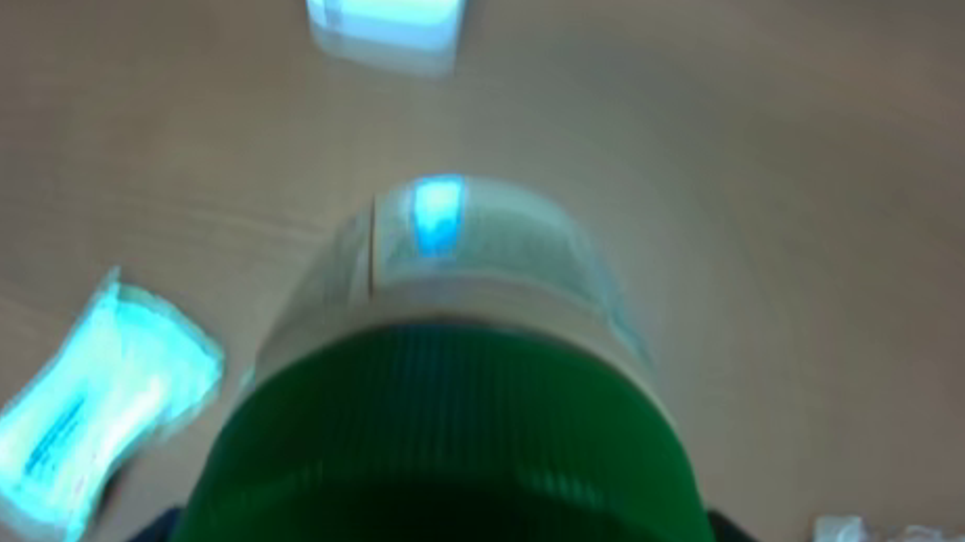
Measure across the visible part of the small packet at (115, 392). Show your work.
True size: about 14.4 cm
Edges: (11, 527), (178, 312)
Size in the image = sqrt((178 - 11)^2 + (527 - 312)^2) = 272 px
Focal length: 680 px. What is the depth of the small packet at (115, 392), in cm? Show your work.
Depth = focal length * true size / size in the image = 680 * 14.4 / 272 = 36.0 cm
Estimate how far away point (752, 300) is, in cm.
41.8
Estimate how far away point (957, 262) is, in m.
0.432
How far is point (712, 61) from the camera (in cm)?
45.2
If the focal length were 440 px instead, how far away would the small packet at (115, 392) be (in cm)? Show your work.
Depth = focal length * true size / size in the image = 440 * 14.4 / 272 = 23.3 cm
